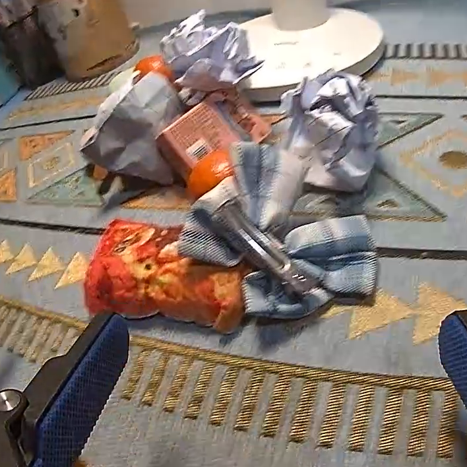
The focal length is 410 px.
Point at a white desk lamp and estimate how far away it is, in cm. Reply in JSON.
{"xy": [306, 39], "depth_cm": 31.9}
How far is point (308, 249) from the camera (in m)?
0.166
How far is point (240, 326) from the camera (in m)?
0.167
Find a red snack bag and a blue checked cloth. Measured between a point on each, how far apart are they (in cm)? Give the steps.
Red snack bag: at (137, 271), depth ~ 16.7 cm
Blue checked cloth: at (335, 250), depth ~ 17.0 cm
Offset in the image plane ~ 8.6 cm
Depth offset = 17.0 - 16.7 = 0.3 cm
Distance = sqrt(offset in the image plane**2 + depth offset**2) = sqrt(8.6**2 + 0.3**2) = 8.6 cm
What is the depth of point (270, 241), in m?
0.163
